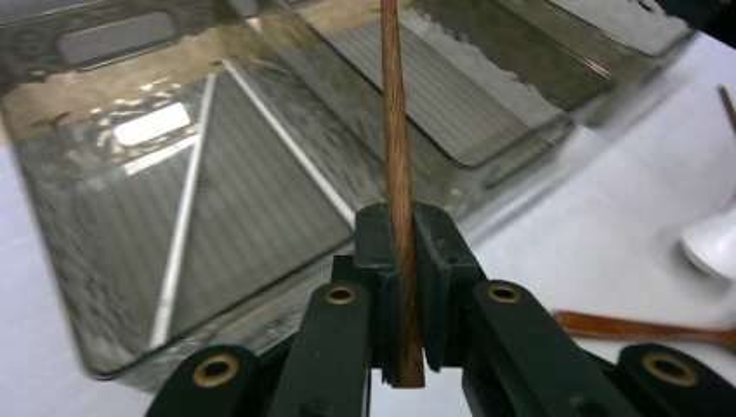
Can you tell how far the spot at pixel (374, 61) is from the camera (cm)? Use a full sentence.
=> The z-distance from the camera to the spot at pixel (374, 61) is 36.9 cm.
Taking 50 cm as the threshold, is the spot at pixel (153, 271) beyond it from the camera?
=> nope
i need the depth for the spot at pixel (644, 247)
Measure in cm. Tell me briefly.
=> The depth of the spot at pixel (644, 247) is 27.7 cm.
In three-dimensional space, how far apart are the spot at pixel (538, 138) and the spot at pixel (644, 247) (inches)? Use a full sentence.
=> The segment joining the spot at pixel (538, 138) and the spot at pixel (644, 247) has a length of 5.3 in.
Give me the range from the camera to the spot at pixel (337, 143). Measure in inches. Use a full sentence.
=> From the lens, the spot at pixel (337, 143) is about 9.3 in away.
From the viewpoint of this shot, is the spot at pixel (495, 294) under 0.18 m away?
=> yep
